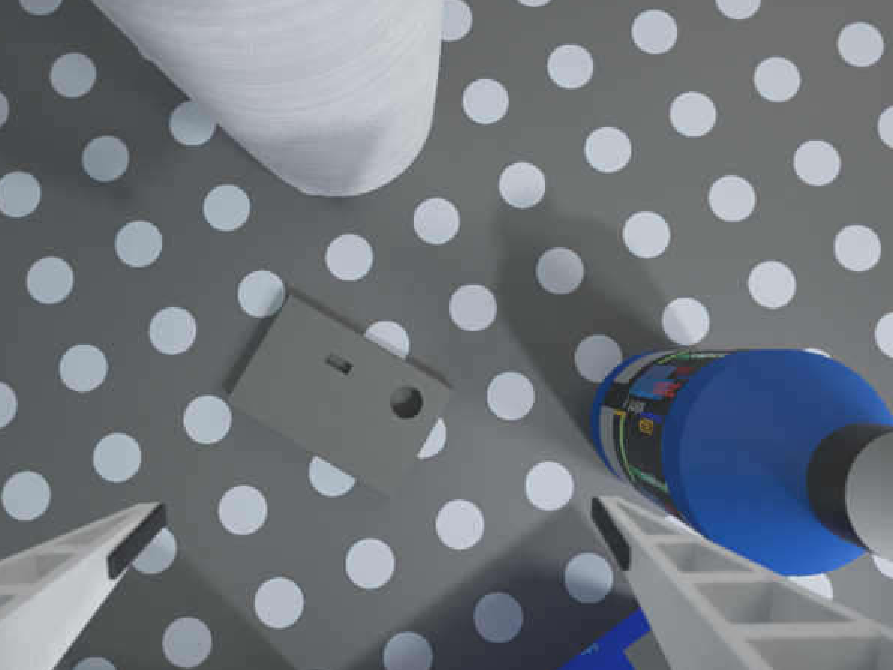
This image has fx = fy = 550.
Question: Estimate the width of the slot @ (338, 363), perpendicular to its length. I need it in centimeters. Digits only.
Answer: 0.5

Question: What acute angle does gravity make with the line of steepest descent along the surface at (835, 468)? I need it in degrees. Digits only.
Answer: 0

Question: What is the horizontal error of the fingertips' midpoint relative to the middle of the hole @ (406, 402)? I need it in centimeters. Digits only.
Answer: 1.0

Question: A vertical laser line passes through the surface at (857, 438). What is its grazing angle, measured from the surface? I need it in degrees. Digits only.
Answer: 0

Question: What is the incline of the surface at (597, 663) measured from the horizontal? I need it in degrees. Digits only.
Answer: 90

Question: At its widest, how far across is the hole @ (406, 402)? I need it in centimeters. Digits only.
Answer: 1.5

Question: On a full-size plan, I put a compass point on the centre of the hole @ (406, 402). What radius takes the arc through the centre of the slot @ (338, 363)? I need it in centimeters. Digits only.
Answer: 3.5

